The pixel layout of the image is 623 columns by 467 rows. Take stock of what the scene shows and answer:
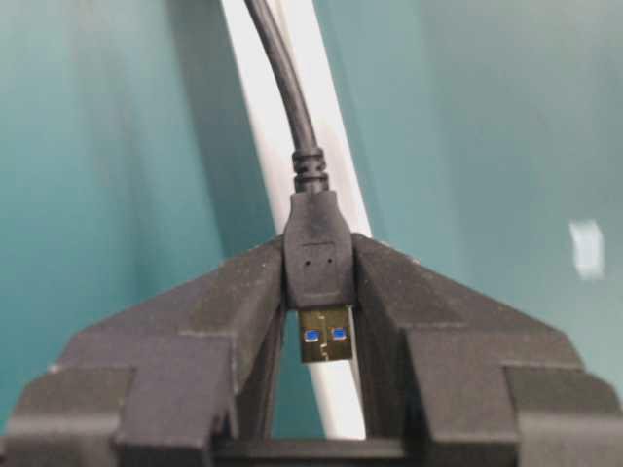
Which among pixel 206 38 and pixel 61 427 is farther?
pixel 206 38

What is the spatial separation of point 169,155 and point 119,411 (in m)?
0.171

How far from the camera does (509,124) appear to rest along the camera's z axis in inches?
9.18

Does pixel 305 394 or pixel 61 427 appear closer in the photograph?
pixel 61 427

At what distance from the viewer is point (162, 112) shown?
0.755 ft

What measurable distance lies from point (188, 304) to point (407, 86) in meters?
0.165

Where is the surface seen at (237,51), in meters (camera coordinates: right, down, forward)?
(-0.022, -0.061, 0.211)

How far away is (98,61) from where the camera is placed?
232mm

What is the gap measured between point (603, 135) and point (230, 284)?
7.30 inches

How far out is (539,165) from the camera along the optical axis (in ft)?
0.760

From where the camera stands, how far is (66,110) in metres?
0.229

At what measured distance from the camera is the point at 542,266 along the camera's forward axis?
8.95 inches

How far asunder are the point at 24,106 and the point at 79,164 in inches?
1.21

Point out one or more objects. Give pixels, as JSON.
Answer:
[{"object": "wire", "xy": [316, 255]}]

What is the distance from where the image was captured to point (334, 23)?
23.7cm

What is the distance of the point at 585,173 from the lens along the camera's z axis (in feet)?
0.760

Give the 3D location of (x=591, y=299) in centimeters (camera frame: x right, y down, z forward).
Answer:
(10.7, 2.6, 22.6)
